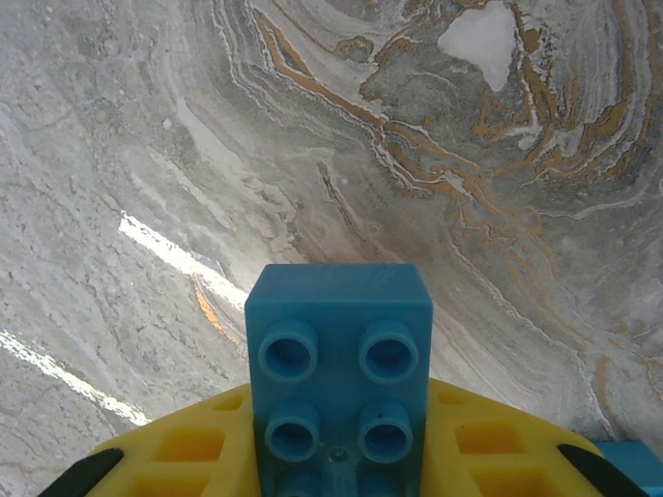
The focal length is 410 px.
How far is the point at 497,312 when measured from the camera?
128 millimetres

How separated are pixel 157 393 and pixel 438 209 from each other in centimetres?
11.5

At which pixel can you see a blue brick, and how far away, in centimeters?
[340, 363], 7.3 centimeters

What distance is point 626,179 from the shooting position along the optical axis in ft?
0.376

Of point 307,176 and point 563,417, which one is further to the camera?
point 563,417

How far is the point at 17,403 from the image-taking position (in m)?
0.146

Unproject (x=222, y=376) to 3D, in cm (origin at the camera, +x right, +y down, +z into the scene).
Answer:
(-3.8, 4.4, 13.9)

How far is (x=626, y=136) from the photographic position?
111 millimetres

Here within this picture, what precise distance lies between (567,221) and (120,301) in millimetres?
142

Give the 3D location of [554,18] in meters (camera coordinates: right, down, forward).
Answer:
(0.057, -0.060, 0.104)

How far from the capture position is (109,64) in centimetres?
11.1

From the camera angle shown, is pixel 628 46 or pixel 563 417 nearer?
pixel 628 46

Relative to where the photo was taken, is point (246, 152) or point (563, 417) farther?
point (563, 417)

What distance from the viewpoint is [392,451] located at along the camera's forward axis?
74mm

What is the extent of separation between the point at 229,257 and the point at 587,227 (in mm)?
108

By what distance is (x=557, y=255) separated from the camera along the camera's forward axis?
0.122 meters

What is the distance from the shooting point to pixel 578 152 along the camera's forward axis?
11.3 centimetres

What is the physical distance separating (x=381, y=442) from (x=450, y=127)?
0.083 metres
